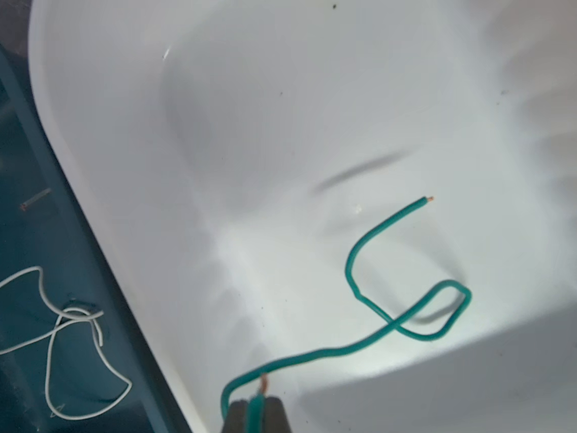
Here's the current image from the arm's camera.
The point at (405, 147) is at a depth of 158 mm.
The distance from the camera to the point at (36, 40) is 111 mm.
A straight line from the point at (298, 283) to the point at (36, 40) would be 141 mm long.
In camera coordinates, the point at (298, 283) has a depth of 172 mm.
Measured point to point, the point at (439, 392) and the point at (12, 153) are 257 mm apart.
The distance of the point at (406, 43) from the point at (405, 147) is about 40 mm.
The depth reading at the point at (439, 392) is 167 mm.
